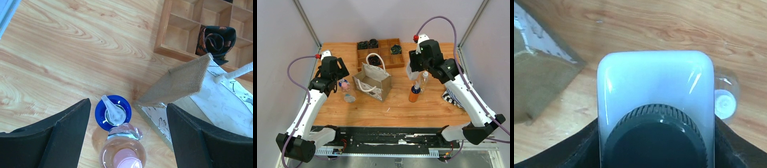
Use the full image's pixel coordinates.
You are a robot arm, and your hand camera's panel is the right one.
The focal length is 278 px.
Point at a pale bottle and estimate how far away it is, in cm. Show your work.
Location: (654, 92)
Opposite edges: (599, 143), (714, 141)
Span in pixels = sqrt((714 - 599)**2 + (143 - 141)**2) = 115 px
Physical span ~ 4.4 cm
Distance = focal length * physical span / span in pixels = 278 * 4.4 / 115 = 10.6 cm
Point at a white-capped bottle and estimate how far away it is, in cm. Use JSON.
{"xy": [725, 99], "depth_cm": 27.3}
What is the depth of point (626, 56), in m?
0.107
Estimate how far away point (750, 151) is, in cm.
9.1
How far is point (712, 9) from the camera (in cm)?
47.1
